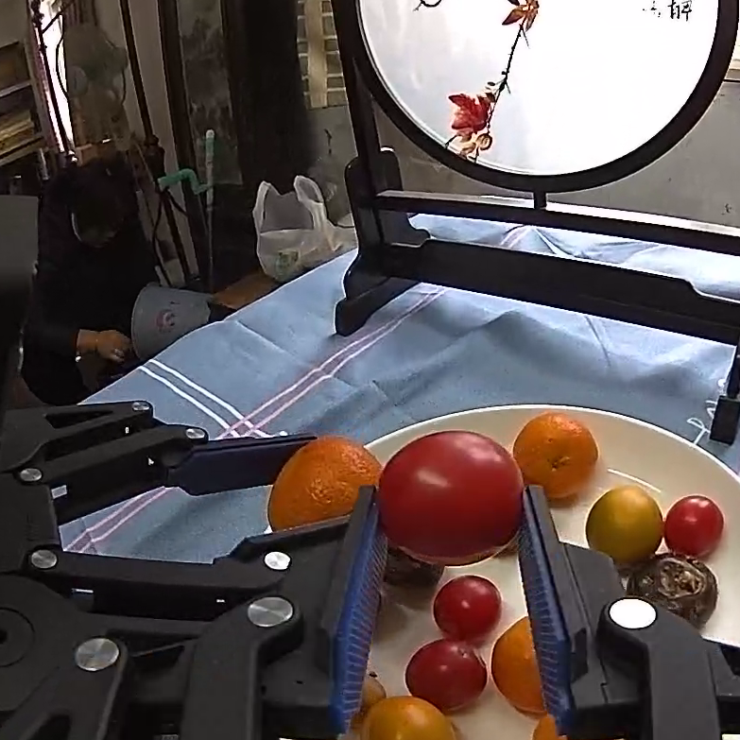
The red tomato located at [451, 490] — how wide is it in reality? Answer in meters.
around 0.030 meters

